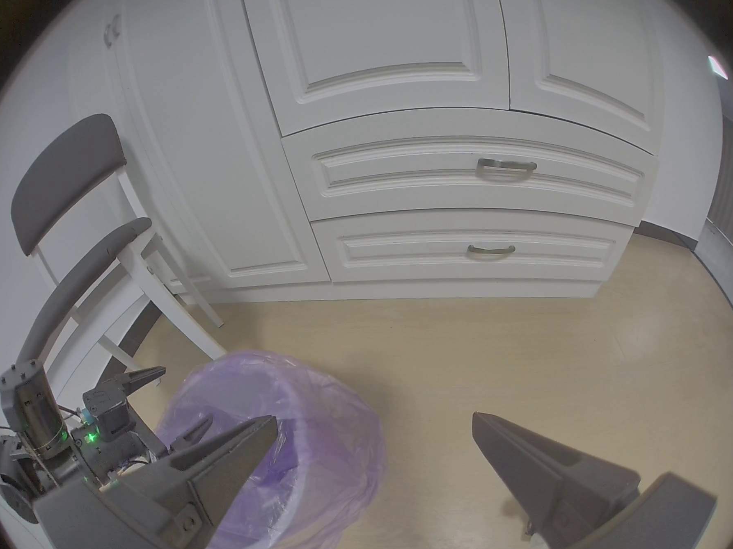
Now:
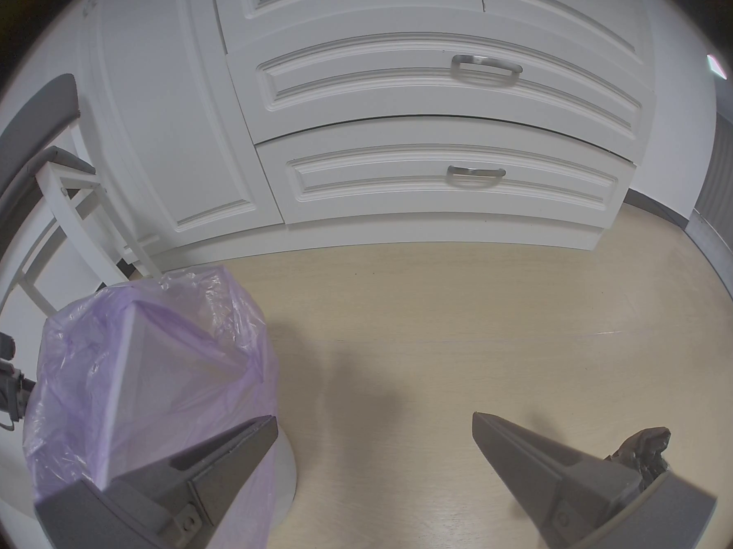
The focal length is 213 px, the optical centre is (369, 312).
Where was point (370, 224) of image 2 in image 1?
[402, 284]
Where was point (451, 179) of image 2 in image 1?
[470, 254]
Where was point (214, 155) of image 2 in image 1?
[272, 224]
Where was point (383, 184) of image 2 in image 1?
[415, 257]
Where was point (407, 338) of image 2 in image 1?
[431, 384]
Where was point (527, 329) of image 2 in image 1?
[523, 378]
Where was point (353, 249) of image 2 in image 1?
[387, 303]
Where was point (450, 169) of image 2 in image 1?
[470, 248]
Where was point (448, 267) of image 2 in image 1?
[465, 323]
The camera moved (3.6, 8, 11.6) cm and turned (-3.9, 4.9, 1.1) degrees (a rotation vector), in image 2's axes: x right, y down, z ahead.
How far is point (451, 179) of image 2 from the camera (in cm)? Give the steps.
In image 1: (470, 254)
Lens distortion: too large to triangulate
Depth by eye: about 34.0 cm
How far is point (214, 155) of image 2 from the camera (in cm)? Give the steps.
In image 1: (272, 224)
Lens distortion: too large to triangulate
Depth by eye: about 30.5 cm
